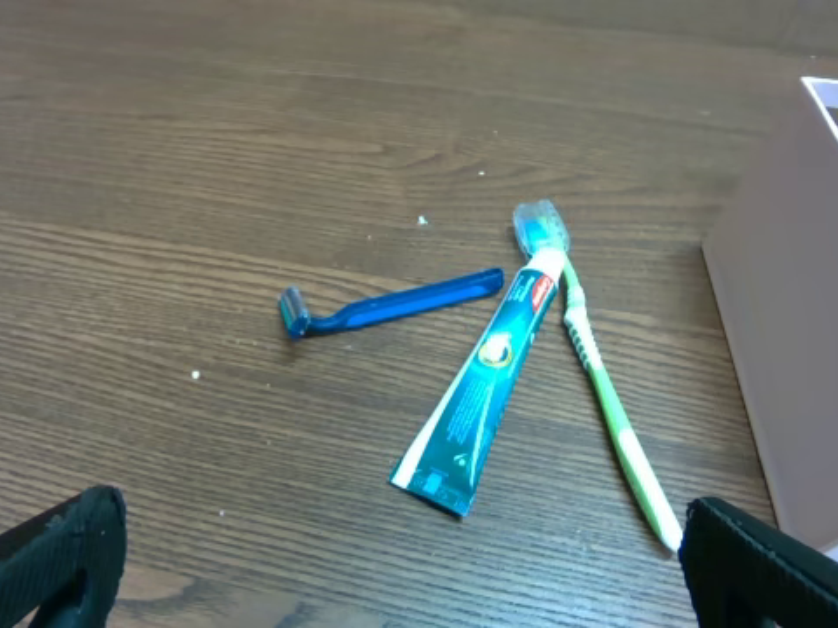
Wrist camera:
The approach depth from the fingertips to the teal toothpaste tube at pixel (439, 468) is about 104 mm.
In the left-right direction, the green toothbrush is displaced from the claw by 72 mm to the right.
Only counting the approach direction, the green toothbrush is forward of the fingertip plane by 230 mm.
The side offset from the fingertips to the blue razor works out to 2 mm to the right.
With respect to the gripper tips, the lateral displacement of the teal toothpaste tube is 12 mm to the right.
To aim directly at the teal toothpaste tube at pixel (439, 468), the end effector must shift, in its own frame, down.
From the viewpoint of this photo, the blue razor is 284 mm away.
